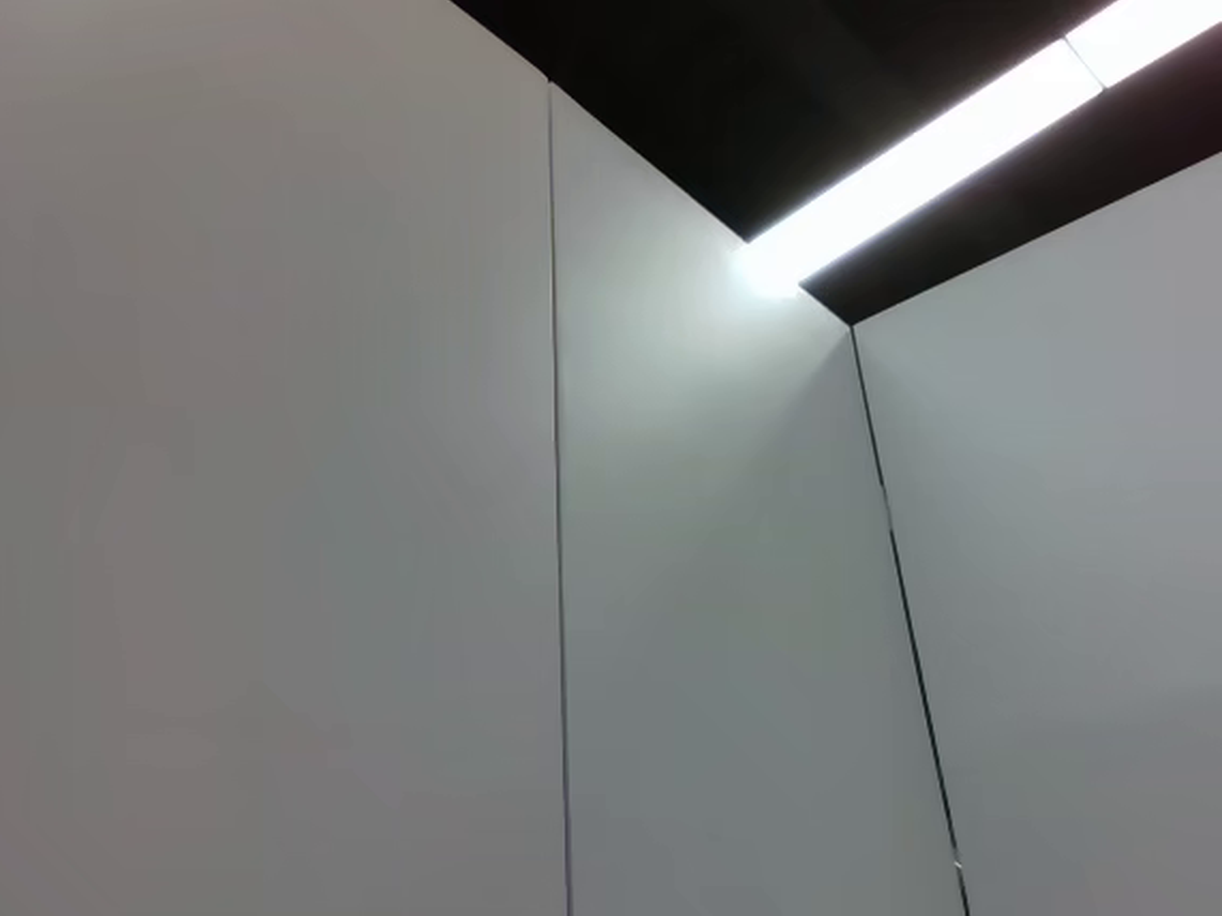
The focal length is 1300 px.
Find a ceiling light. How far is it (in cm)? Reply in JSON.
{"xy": [1054, 82], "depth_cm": 272.3}
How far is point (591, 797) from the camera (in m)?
0.696
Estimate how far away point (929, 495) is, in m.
1.137
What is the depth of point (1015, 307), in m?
1.121
